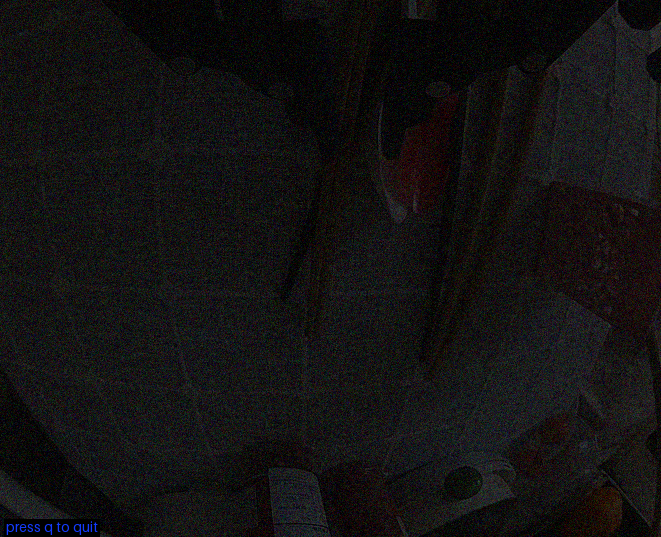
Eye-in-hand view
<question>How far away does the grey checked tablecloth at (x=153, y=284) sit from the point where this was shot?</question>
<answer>Approximately 0.14 m.</answer>
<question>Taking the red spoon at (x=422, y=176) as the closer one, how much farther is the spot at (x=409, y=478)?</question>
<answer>Approximately 0.12 m.</answer>
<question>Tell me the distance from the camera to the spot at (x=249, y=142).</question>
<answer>Approximately 0.12 m.</answer>
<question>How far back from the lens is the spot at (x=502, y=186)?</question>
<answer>Approximately 0.15 m.</answer>
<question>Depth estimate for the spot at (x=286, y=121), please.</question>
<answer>Approximately 0.12 m.</answer>
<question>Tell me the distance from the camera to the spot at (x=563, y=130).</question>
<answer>Approximately 0.15 m.</answer>
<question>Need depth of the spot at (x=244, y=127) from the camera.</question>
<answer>Approximately 0.12 m.</answer>
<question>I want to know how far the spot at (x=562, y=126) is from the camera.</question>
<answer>Approximately 0.14 m.</answer>
